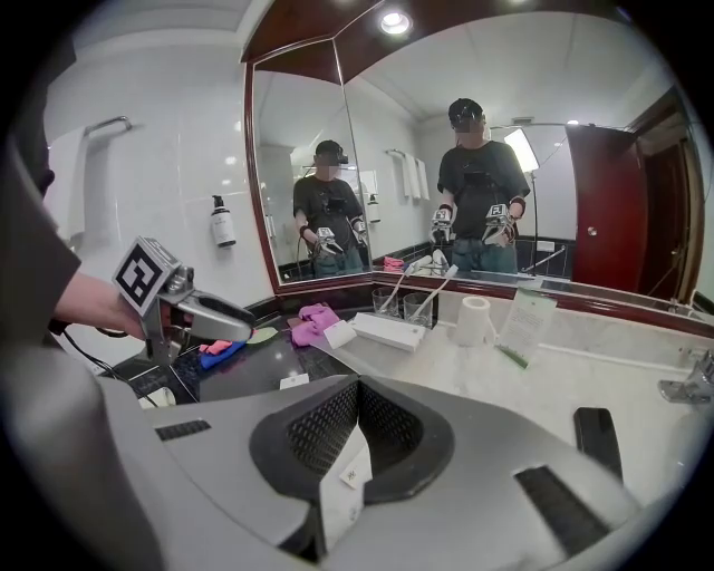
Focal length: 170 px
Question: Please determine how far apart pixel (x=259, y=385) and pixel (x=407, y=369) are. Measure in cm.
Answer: 33.2 centimeters

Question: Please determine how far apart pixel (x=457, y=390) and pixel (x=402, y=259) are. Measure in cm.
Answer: 115.6 centimeters

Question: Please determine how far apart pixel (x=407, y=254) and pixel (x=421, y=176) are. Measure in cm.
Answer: 71.9 centimeters

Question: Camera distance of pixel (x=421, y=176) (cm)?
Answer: 126.8 centimeters

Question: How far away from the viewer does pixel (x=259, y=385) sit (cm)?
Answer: 32.4 centimeters

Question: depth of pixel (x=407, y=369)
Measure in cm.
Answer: 30.0 centimeters

